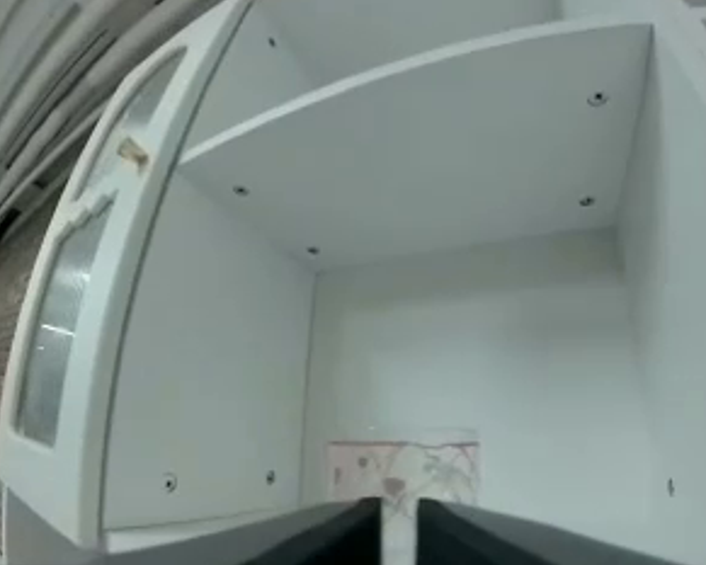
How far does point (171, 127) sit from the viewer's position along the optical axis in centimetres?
33.3

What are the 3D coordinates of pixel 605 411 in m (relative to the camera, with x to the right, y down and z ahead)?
(0.239, 0.119, 0.286)

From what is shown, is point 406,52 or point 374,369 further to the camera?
point 406,52

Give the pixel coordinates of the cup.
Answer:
(401,469)

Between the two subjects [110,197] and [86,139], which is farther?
[86,139]

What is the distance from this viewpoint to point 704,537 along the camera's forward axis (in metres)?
0.133

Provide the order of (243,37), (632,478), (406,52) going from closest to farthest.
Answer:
(632,478)
(243,37)
(406,52)

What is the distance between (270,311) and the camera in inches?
16.73

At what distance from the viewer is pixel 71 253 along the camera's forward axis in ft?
1.234

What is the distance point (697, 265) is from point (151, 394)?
1.313ft

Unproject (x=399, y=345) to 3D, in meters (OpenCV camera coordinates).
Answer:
(0.053, 0.073, 0.418)

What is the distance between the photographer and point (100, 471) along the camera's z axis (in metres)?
0.220

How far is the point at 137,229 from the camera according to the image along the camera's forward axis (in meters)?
0.291

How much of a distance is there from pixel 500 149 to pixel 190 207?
0.285 m

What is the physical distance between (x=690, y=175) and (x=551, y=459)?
27.2 cm

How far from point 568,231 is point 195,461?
1.466 feet

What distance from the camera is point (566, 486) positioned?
0.910 ft

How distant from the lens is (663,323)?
227mm
